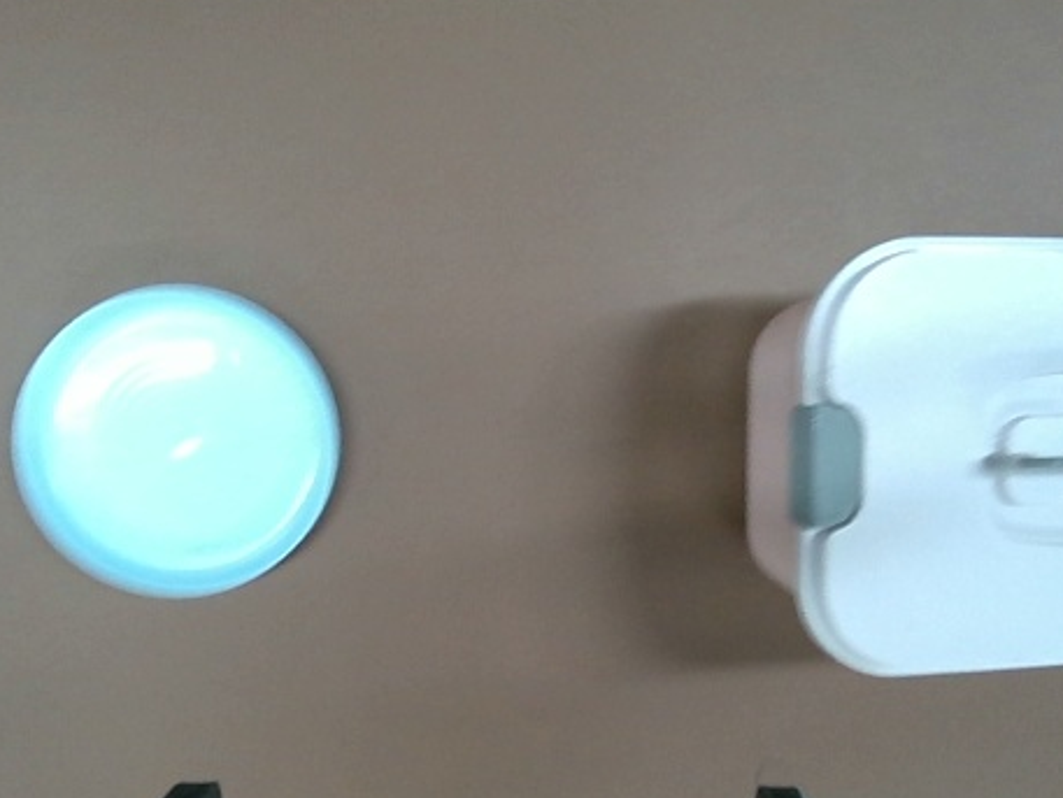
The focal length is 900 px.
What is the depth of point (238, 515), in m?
0.565
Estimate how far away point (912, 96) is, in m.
0.612
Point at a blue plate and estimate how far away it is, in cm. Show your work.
Position in the image: (177, 426)
Opposite edges: (63, 554), (288, 328)
Apparent size = √((288 - 63)² + (554 - 328)²) = 319 px
Physical size ≈ 19.4 cm
Depth = focal length × physical size / apparent size = 900 × 19.4 / 319 = 54.7 cm
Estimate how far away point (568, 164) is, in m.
0.579
